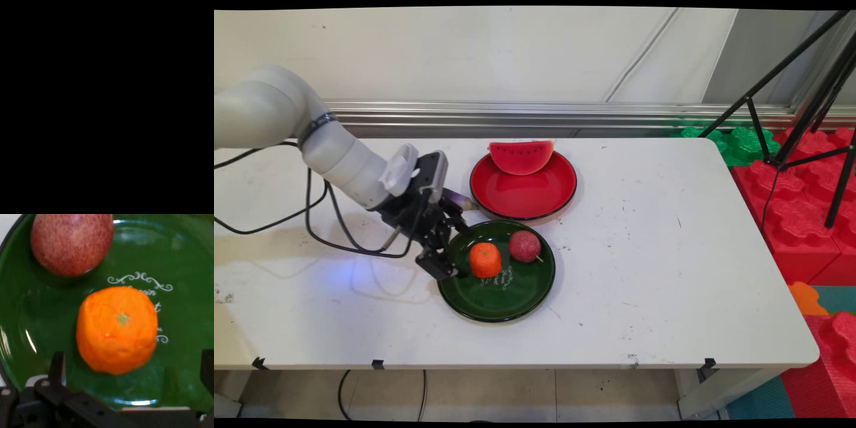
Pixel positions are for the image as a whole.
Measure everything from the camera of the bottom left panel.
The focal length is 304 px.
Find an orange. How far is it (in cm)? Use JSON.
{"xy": [116, 329], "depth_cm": 20.1}
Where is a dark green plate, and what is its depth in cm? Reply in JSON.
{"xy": [196, 246], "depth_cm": 26.4}
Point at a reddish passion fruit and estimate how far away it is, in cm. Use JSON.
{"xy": [71, 231], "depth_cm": 21.2}
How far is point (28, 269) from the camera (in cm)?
25.4
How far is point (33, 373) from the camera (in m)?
0.229
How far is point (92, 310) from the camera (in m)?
0.207
